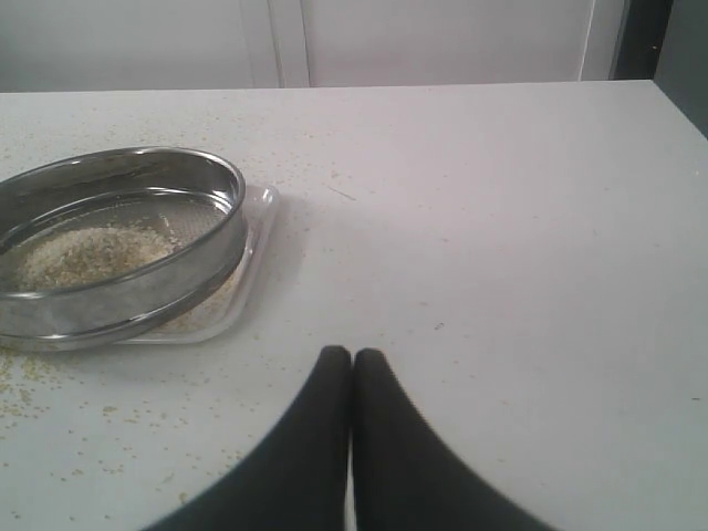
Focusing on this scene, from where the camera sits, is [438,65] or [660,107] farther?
[438,65]

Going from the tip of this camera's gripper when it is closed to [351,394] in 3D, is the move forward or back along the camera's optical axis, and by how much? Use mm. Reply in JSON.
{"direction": "back", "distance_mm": 25}

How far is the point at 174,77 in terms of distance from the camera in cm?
106.3

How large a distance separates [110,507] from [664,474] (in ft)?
0.889

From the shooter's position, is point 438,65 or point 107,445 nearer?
point 107,445

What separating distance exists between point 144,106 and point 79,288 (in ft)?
1.490

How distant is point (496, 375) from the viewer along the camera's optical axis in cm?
32.2

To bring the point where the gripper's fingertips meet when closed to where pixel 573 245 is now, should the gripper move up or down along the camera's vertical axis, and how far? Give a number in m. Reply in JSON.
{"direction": "up", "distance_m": 0.030}

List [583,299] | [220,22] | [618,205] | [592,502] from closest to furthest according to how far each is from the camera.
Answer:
[592,502]
[583,299]
[618,205]
[220,22]

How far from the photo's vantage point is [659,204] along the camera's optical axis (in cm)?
45.6

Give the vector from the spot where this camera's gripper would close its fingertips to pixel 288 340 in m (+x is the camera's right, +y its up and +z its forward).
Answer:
(-0.041, -0.032, 0.234)

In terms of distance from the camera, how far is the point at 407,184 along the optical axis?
506 millimetres

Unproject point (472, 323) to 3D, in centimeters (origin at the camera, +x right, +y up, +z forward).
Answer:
(7.9, -5.3, 35.7)

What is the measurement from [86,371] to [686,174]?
1.661ft

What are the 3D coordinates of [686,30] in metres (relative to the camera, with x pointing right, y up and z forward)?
(0.529, 0.336, 0.872)

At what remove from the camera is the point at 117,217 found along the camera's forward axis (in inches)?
18.69

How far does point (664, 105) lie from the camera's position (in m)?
0.608

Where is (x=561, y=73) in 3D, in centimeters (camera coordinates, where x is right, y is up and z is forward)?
(38.5, 31.1, 101.3)

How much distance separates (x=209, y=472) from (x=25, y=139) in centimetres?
52.4

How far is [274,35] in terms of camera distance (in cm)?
100.0

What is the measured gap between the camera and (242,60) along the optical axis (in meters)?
1.029

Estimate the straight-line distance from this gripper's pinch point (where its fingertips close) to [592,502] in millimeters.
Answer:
200

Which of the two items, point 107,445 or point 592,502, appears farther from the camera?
point 107,445

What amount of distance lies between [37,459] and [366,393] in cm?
27.9

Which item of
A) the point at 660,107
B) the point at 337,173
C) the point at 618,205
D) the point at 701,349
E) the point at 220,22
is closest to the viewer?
the point at 701,349

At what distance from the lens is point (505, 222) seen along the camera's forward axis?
1.465 ft
